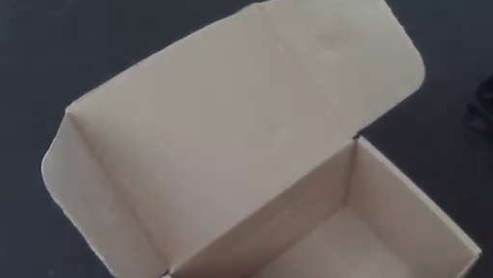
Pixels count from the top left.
How much is the width of the box lid at (160, 161)?
(1) 14.5 inches
(2) 4.9 inches
(3) 7.1 inches
(4) 10.2 inches
2
Estimate the distance from the camera to the box lid at (160, 161).
(1) 13.4 inches
(2) 25.0 inches
(3) 7.2 inches
(4) 3.9 inches
1
